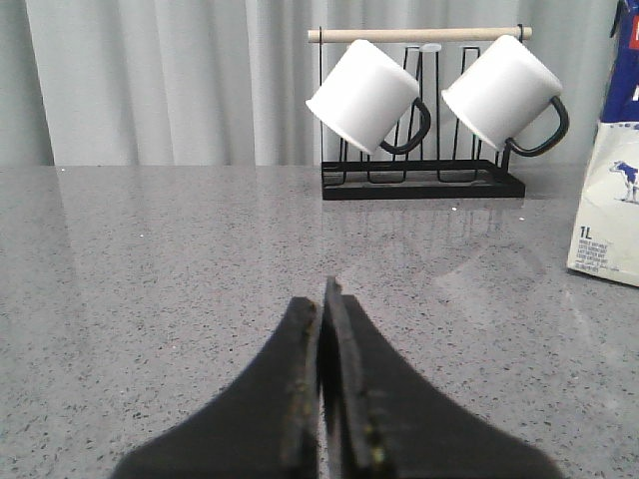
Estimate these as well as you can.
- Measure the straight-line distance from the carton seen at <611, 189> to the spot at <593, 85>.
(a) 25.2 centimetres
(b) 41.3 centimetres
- b
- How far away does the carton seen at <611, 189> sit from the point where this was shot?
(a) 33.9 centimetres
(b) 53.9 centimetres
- a
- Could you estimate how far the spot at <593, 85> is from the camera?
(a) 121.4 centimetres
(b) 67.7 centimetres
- b
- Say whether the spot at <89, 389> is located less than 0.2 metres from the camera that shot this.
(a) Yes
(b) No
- b
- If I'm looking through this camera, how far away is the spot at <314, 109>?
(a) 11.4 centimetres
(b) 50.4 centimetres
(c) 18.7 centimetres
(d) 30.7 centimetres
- b
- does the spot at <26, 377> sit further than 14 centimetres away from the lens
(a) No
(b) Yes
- b
